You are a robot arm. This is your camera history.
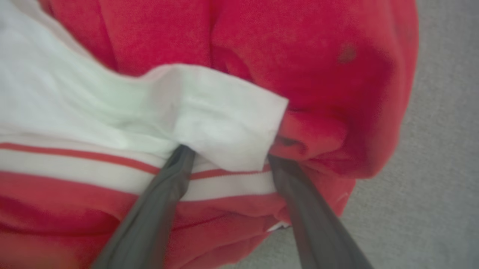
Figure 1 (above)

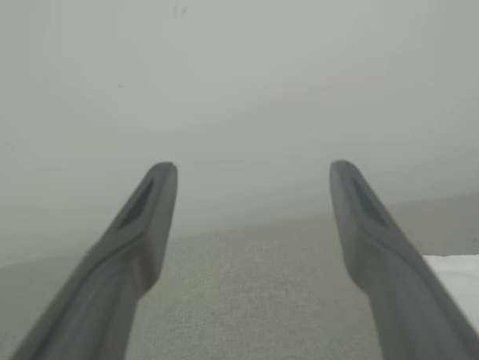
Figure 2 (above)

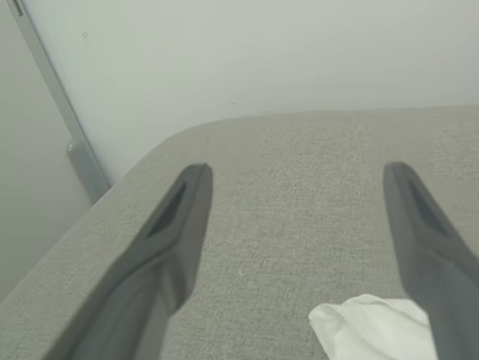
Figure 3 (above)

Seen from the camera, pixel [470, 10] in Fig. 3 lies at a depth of 518mm.
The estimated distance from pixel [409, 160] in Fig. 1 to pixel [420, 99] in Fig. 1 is 32mm.
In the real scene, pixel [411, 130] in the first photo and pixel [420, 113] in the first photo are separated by 9mm, point to point.
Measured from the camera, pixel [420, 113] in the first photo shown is 90mm away.
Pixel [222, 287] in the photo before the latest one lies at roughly 379mm from the camera.
